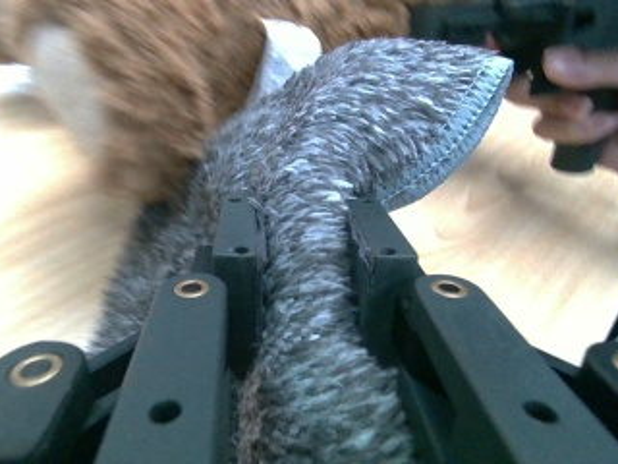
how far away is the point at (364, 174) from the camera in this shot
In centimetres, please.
11 centimeters, roughly.
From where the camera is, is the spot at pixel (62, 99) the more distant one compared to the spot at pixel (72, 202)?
no
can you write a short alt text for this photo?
a black gripper reaches over a piece of grey fuzzy fabric, with brown fluffy material and a hand blurred in the background.
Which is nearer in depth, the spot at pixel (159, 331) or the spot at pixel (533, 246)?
Pretty sure it's the spot at pixel (159, 331).
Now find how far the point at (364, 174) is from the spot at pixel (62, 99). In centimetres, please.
14 centimeters or so.
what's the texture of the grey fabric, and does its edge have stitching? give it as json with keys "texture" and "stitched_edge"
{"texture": "fuzzy", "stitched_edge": true}
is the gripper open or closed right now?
the gripper is partly open, with the grey fuzzy material between its jaws.
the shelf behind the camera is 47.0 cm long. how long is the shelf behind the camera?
47.0 cm long
